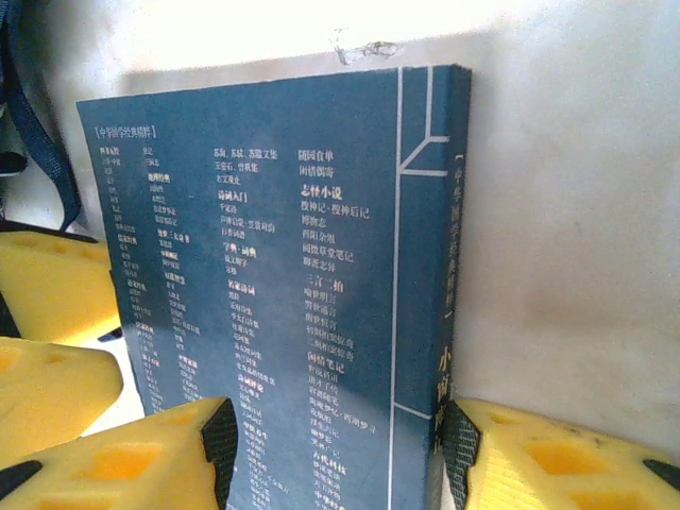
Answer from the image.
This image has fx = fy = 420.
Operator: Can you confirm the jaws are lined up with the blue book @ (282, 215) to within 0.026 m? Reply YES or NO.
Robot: NO
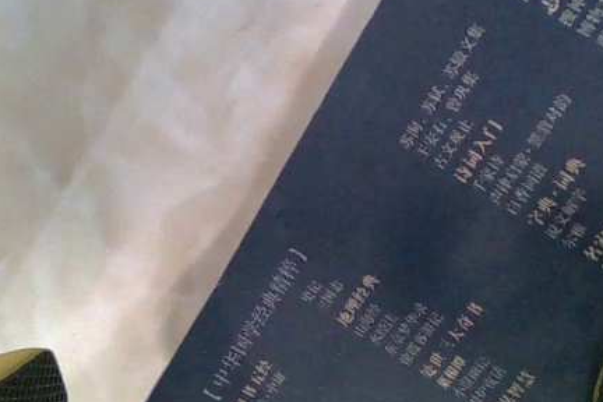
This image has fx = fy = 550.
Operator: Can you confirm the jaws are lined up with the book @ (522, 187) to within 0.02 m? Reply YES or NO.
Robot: NO
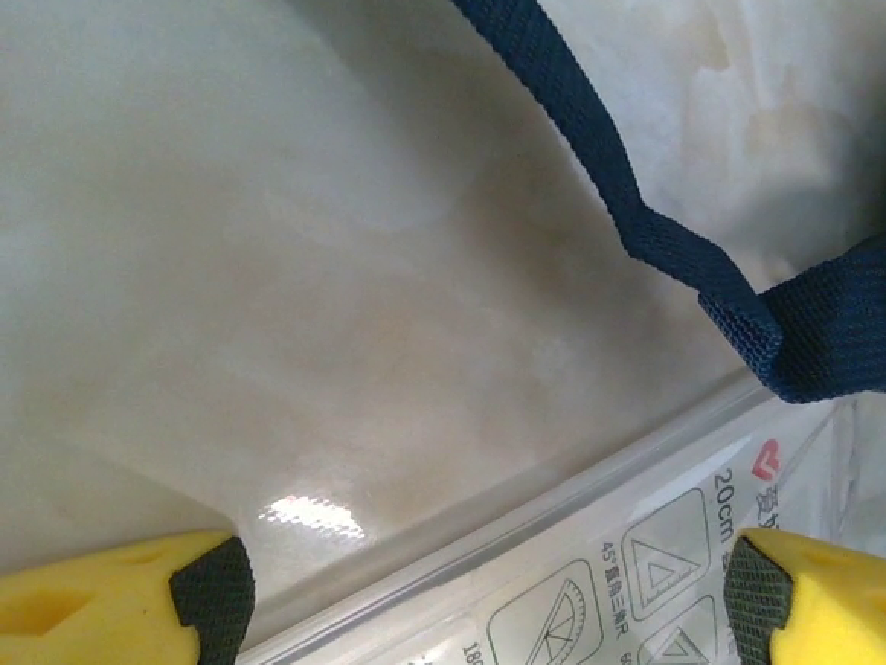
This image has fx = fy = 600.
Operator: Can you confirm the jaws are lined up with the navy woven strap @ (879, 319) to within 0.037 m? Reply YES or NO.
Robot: NO
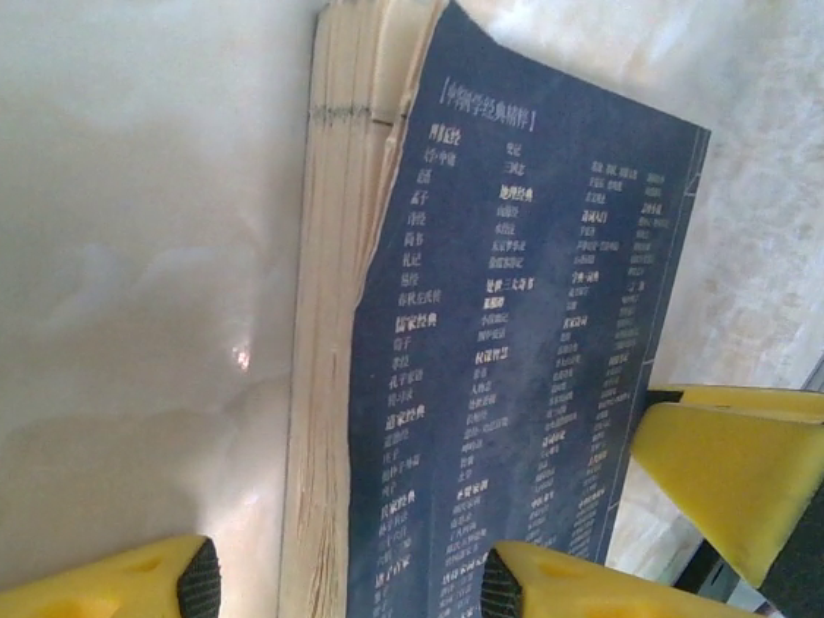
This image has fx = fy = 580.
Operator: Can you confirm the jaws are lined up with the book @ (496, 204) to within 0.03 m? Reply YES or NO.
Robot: NO
